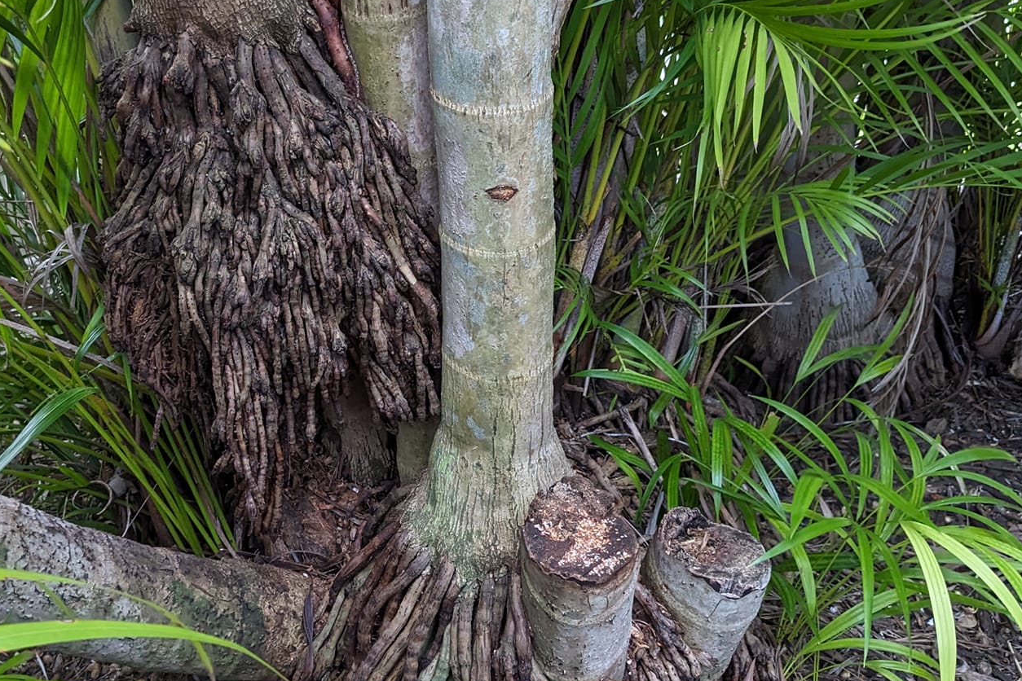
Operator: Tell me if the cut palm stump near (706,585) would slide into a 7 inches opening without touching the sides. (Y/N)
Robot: Y
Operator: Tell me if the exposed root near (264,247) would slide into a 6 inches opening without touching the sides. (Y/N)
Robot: N
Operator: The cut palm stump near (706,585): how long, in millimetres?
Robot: 141
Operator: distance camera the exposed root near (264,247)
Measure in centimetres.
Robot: 109.4
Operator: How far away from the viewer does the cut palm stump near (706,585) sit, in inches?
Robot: 44.9
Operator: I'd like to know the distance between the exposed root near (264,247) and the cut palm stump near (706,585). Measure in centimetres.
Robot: 45.5
